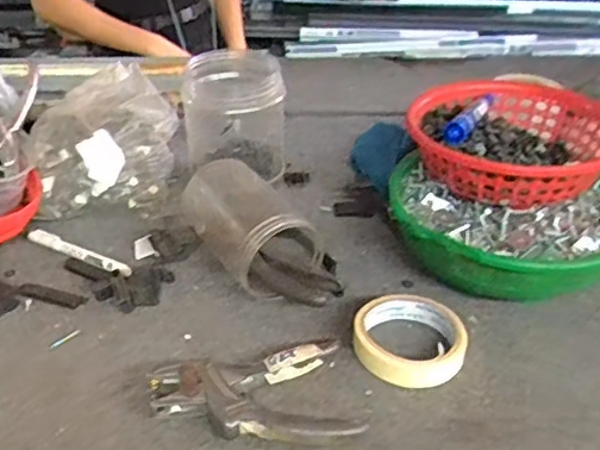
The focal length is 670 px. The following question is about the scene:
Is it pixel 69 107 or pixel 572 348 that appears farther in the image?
pixel 69 107

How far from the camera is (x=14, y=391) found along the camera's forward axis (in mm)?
552

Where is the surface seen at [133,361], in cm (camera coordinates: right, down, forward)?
(-14.9, 12.2, 58.5)

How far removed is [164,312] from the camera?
63.6cm

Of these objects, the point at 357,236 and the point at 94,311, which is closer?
the point at 94,311

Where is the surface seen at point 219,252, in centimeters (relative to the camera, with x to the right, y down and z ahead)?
(-8.1, 2.8, 66.8)

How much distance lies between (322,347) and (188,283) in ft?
0.518

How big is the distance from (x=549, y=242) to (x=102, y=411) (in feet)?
1.349

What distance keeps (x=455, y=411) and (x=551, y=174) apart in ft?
0.702

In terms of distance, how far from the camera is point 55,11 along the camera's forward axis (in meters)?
1.347

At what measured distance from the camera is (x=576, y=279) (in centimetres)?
59.4

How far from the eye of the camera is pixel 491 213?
0.645m

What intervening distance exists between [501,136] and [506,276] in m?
0.156

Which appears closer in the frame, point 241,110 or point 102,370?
point 102,370

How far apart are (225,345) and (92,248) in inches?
8.13

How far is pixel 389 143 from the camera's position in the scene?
81.0 centimetres

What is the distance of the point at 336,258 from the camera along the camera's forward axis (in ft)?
2.302

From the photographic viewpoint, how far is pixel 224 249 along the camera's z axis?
66.0 centimetres

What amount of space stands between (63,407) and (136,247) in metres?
0.215

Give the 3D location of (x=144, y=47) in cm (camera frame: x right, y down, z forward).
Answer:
(-32.8, -37.5, 139.8)

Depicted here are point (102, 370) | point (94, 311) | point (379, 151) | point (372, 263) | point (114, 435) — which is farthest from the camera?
point (379, 151)

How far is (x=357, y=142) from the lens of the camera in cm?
85.0

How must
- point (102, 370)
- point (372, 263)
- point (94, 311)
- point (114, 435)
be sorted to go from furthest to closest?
point (372, 263) → point (94, 311) → point (102, 370) → point (114, 435)
